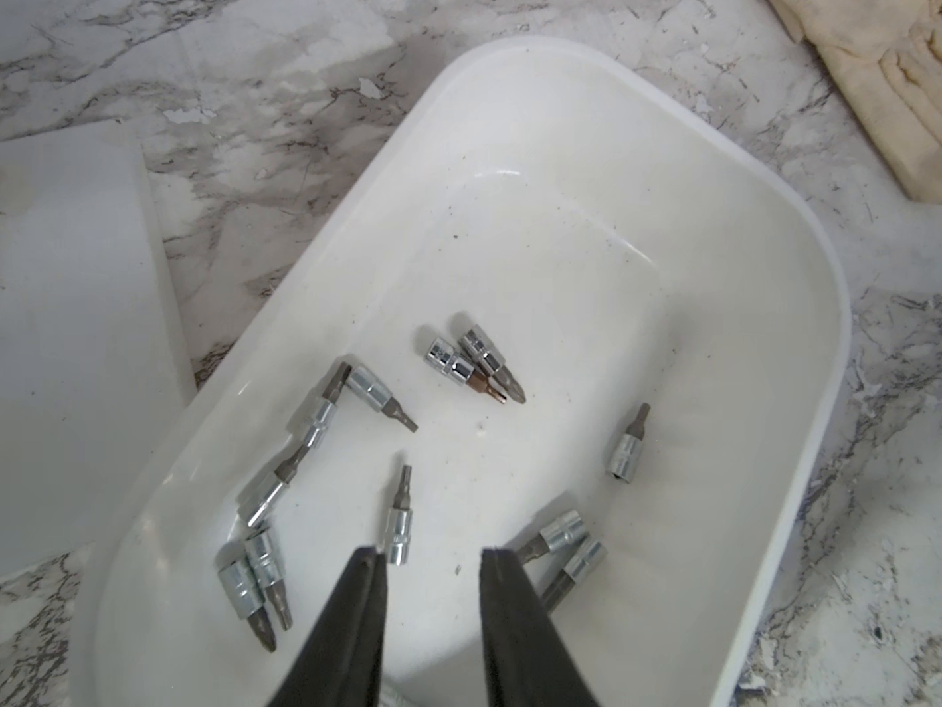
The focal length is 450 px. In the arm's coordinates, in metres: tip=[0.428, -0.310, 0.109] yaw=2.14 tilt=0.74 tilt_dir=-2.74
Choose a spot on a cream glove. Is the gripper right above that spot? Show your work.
Cream glove: at (891, 48)
Where the gripper would land: (398, 512)
Gap right in the image ≈ 0.278 m
Gap up in the image ≈ 0.227 m
Image right, in the arm's axes = (cos(yaw), sin(yaw)) = (cos(2.14), sin(2.14)) = (-0.539, 0.842)
Image up, in the arm's axes = (-sin(yaw), cos(yaw)) = (-0.842, -0.539)
Move = gap right × image right + gap up × image up = 0.278 × (-0.539, 0.842) + 0.227 × (-0.842, -0.539) = (-0.341, 0.112) m
Goal = tip + move = (0.428, -0.310) + (-0.341, 0.112) = (0.087, -0.198) m
Length of the move = √((-0.341)² + 0.112²) = 0.359 m
Lined up (within 0.02 m)? 0.359 ≥ 0.02, so no
